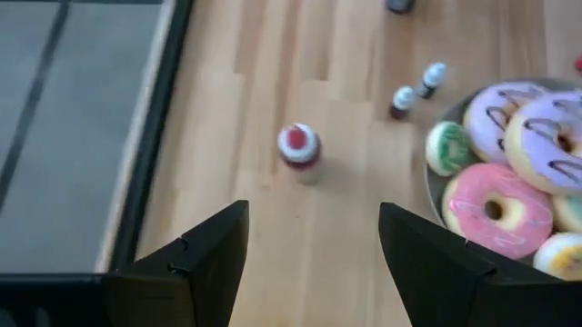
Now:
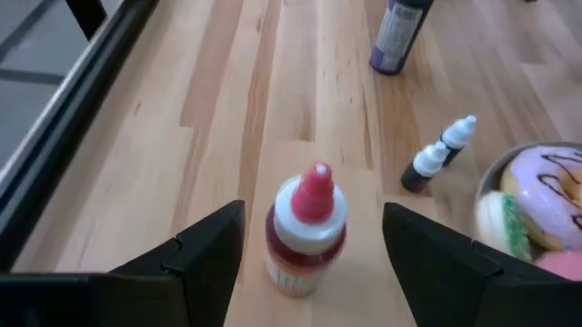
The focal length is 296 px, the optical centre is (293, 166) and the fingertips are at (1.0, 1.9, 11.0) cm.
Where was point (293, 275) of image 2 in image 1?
[297, 172]
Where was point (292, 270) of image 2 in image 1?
[294, 170]
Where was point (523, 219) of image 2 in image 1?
[465, 141]
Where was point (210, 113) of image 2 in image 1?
[254, 61]
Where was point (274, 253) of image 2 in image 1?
[285, 162]
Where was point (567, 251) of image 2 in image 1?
[489, 163]
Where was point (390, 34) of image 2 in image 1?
out of view
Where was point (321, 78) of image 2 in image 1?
[339, 22]
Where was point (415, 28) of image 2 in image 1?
out of view
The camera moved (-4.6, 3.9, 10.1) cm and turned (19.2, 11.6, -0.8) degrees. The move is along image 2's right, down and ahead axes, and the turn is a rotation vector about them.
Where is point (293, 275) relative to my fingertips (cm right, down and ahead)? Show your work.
Same point in image 1: (297, 172)
Lens distortion: small
With the camera's turn undone = (297, 172) rotated by (-19.2, -11.6, 0.8) degrees = (233, 277)
Parallax in x = 233 - 293 = -60 px
Pixels from centre = 233 - 293 = -60 px
Depth = (focal length * move right - pixels from centre * move ahead) / parallax = (296 * (-4.6) - (-60) * 10.1) / (-60) = (-1361.6 - (-606)) / (-60) = -755.6 / (-60) = 12.6 cm
Right of the camera = (x - centre x) * depth / focal length = (293 - 293) * 12.6 / 296 = 0.0 cm
Down from the camera = (y - centre y) * depth / focal length = (275 - 166) * 12.6 / 296 = 4.6 cm
From the fingertips = (right, down, depth) - fingertips = (0.0, 4.6, 12.6) - (1.0, 1.9, 11.0) = (-1.0, 2.7, 1.6) cm
Would closing now pinch that exact spot? no
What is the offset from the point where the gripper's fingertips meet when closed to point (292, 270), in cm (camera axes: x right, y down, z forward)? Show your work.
Same point in image 1: (294, 170)
Lens distortion: small
With the camera's turn undone = (294, 170) rotated by (-19.2, -11.6, 0.8) degrees = (230, 275)
Parallax in x = 230 - 292 = -62 px
Pixels from centre = 230 - 293 = -63 px
Depth = (focal length * move right - pixels from centre * move ahead) / parallax = (296 * (-4.6) - (-63) * 10.1) / (-62) = (-1361.6 - (-636.3)) / (-62) = -725.3 / (-62) = 11.7 cm
Right of the camera = (x - centre x) * depth / focal length = (292 - 293) * 11.7 / 296 = 0.0 cm
Down from the camera = (y - centre y) * depth / focal length = (270 - 166) * 11.7 / 296 = 4.1 cm
From the fingertips = (right, down, depth) - fingertips = (0.0, 4.1, 11.7) - (1.0, 1.9, 11.0) = (-1.0, 2.2, 0.7) cm
Would closing now pinch that exact spot? no
